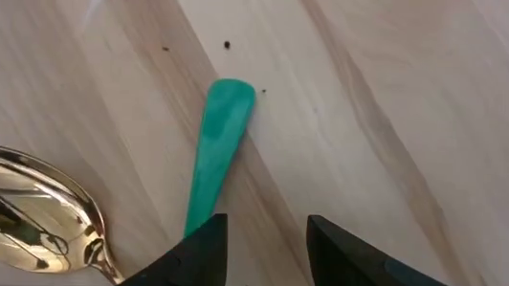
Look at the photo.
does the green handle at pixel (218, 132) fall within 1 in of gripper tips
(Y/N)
N
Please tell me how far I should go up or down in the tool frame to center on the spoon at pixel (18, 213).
Up by 0.2 in
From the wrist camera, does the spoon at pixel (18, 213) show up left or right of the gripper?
Left
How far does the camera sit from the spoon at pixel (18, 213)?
4.2 in
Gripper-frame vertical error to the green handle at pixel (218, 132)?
Up by 1.2 in
